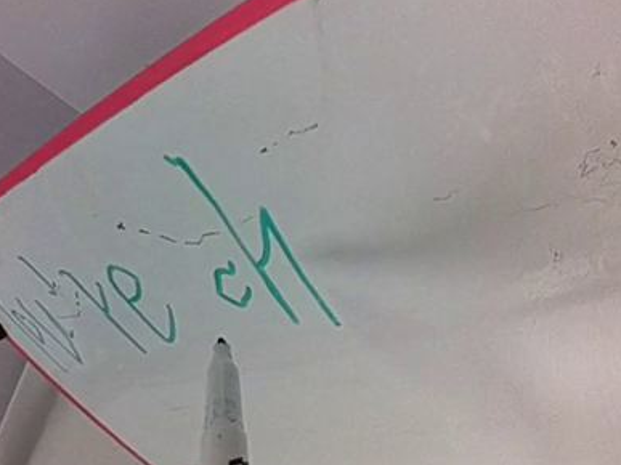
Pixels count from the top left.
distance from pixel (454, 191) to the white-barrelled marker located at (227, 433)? ~8.0cm
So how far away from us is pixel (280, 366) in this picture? ~21.6cm
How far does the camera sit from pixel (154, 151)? ~16.1cm
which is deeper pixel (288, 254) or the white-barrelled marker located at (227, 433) Pixel (288, 254)
